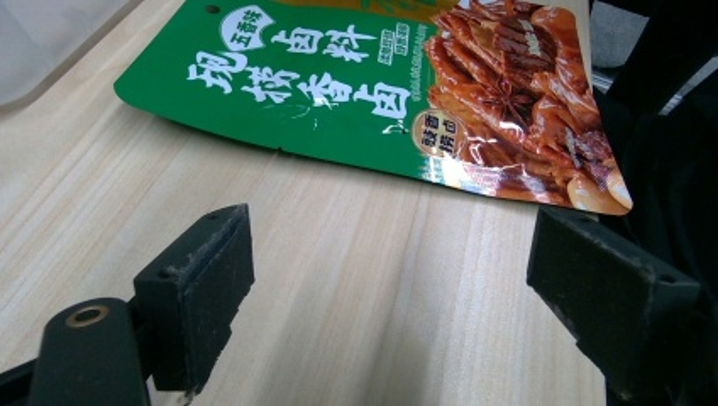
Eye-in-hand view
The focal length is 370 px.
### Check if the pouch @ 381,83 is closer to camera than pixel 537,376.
Nope.

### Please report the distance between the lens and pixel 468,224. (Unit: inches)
About 6.2 inches.

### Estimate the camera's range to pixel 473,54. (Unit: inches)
About 7.7 inches.

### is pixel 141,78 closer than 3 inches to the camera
Nope.

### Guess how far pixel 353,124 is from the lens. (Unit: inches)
About 6.3 inches.

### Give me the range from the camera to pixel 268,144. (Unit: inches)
About 6.0 inches.

